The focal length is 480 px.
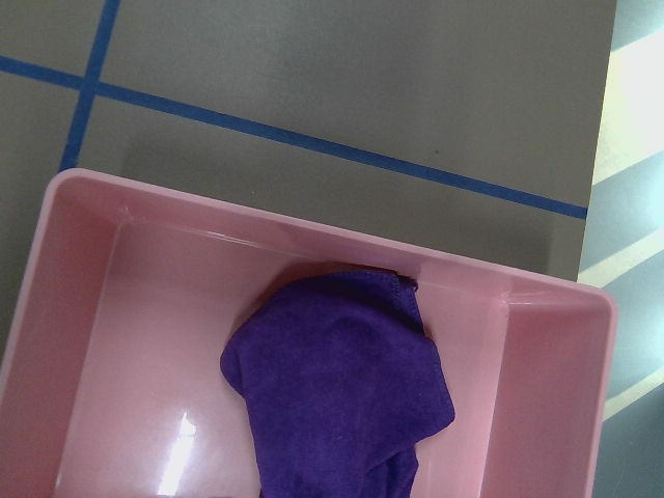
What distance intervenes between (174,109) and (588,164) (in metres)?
0.342

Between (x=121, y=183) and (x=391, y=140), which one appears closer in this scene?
(x=121, y=183)

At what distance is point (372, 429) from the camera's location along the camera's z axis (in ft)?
1.091

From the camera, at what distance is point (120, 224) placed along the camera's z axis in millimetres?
333

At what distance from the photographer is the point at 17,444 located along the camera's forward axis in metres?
0.251

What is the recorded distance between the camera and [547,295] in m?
0.320

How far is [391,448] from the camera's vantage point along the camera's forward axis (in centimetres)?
33.6

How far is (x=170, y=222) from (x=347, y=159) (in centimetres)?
13.9

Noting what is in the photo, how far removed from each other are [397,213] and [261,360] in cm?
15.3

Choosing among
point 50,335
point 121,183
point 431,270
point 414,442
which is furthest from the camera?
point 414,442

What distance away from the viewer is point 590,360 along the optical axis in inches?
11.74

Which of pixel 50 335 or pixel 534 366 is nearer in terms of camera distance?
pixel 50 335

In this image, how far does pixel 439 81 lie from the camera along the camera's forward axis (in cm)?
39.0

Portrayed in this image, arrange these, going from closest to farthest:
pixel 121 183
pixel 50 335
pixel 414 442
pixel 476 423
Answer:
pixel 121 183 < pixel 50 335 < pixel 414 442 < pixel 476 423

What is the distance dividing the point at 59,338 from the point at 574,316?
32.2 cm

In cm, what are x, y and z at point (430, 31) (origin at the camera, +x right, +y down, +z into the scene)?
(7.9, -17.6, 39.2)

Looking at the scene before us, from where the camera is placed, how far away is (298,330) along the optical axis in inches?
12.90

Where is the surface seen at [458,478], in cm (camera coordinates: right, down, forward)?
(9.5, 17.7, 36.7)

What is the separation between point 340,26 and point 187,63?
122 millimetres

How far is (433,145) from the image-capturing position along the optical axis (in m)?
0.386

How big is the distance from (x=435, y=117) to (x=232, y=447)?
295 mm

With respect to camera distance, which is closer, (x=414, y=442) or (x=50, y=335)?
(x=50, y=335)

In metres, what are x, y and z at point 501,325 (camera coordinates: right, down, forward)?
(0.134, 0.062, 0.382)
